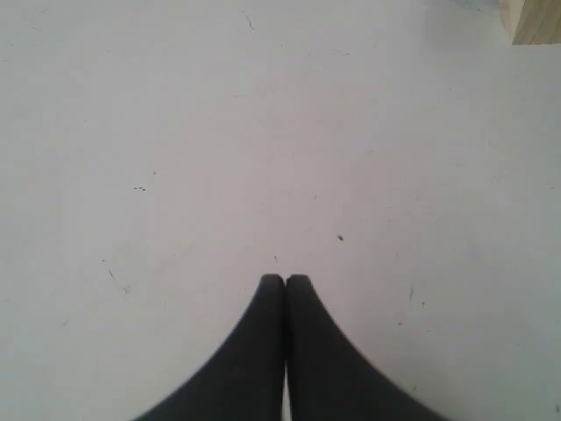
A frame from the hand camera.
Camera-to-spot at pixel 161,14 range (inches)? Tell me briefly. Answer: 18.5 inches, roughly.
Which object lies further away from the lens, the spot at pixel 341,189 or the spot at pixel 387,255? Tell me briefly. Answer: the spot at pixel 341,189
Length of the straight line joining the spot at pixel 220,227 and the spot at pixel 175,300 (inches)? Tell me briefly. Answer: 2.2 inches
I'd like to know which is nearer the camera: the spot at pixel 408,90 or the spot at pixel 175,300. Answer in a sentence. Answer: It's the spot at pixel 175,300.
